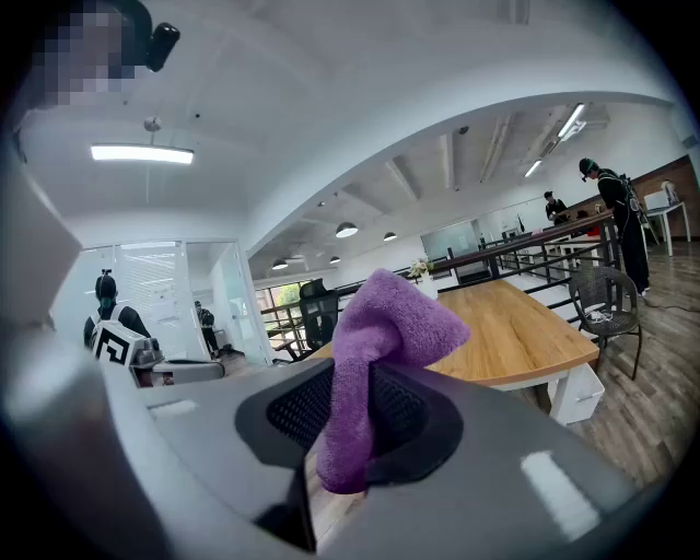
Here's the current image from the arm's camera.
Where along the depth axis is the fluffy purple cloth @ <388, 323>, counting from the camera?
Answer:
From the viewpoint of this photo, the fluffy purple cloth @ <388, 323> is 9.9 centimeters away.
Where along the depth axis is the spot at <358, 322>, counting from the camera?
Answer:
From the viewpoint of this photo, the spot at <358, 322> is 10.4 centimeters away.
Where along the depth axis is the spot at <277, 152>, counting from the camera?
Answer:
From the viewpoint of this photo, the spot at <277, 152> is 218.9 centimeters away.
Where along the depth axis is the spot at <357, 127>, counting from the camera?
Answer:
From the viewpoint of this photo, the spot at <357, 127> is 144.5 centimeters away.
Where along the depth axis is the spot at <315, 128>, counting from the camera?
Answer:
From the viewpoint of this photo, the spot at <315, 128> is 175.8 centimeters away.
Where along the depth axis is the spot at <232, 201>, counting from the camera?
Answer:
From the viewpoint of this photo, the spot at <232, 201> is 267.9 centimeters away.
